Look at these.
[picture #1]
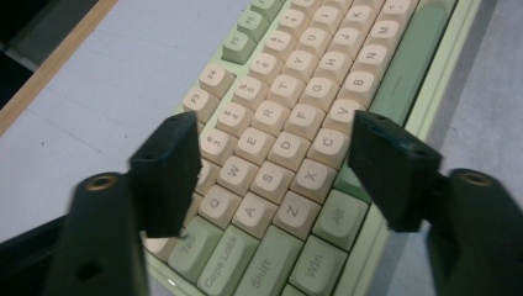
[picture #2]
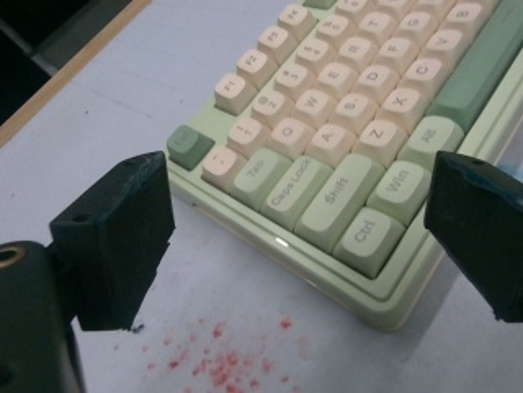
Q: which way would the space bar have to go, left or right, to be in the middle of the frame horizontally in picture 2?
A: left
